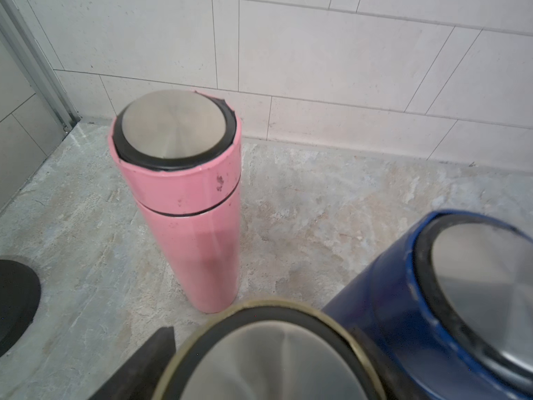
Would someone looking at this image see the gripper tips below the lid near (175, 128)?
Yes.
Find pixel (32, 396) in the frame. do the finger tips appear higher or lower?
Higher.
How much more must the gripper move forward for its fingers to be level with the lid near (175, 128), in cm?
About 4.9 centimeters.
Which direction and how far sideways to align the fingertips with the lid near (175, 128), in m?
0.039 meters left.
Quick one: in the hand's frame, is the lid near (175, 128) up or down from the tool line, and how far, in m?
0.067 meters up.
